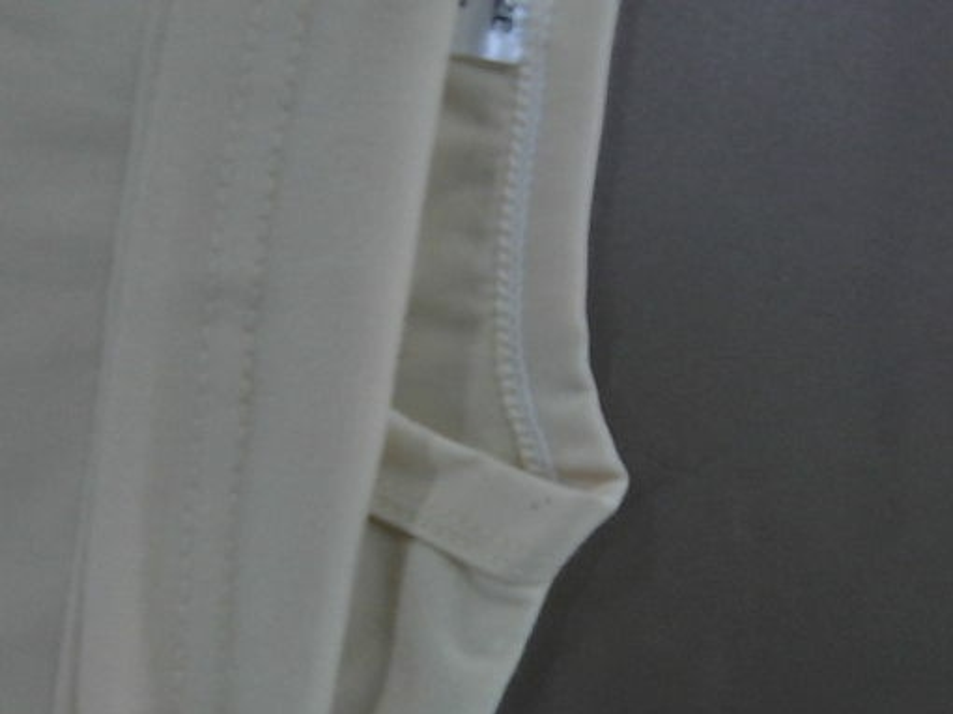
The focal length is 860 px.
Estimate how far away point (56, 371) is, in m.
0.133
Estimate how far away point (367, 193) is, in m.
0.137
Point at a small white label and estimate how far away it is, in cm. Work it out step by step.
Position in the image: (496, 28)
Opposite edges: (456, 31), (524, 31)
Size in pixels = 524 - 456 = 68 px
Real size: about 1.1 cm
Distance from the camera = focal length * real size / size in pixels = 860 * 1.1 / 68 = 13.9 cm
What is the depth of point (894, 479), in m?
0.168
